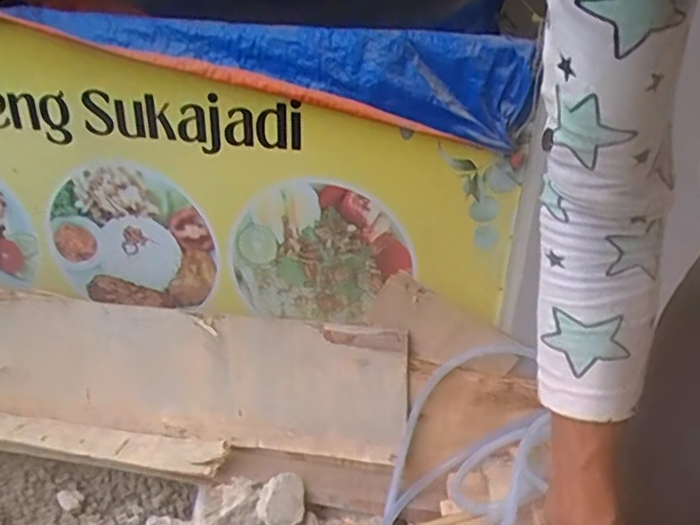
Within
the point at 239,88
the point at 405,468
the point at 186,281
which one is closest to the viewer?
the point at 239,88

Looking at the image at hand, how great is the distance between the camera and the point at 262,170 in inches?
54.19

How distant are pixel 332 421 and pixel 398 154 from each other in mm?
637

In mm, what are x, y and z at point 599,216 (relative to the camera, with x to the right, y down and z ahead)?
(156, -29, 390)

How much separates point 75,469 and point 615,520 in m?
1.54

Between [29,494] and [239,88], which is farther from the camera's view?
[29,494]

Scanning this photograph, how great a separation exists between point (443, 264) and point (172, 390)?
0.72 meters

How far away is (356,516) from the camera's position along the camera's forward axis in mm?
1403

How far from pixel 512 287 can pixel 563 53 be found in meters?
0.98

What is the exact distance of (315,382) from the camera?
147.2 centimetres

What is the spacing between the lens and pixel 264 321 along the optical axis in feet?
4.87

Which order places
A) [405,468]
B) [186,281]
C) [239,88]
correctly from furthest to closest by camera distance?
[186,281], [405,468], [239,88]

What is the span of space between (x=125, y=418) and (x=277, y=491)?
1.455ft

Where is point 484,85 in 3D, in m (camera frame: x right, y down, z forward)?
(0.265, -0.350, 1.228)

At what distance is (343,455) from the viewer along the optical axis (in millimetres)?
1489

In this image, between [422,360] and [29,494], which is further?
[29,494]

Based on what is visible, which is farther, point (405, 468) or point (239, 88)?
point (405, 468)

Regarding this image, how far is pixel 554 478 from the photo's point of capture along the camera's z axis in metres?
0.44

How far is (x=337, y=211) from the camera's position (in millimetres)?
1418

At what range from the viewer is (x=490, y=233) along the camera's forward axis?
141.1cm

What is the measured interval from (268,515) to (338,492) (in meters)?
0.17

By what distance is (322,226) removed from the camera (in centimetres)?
145.4

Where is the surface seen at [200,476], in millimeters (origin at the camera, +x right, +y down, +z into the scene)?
(-334, 479, 1399)
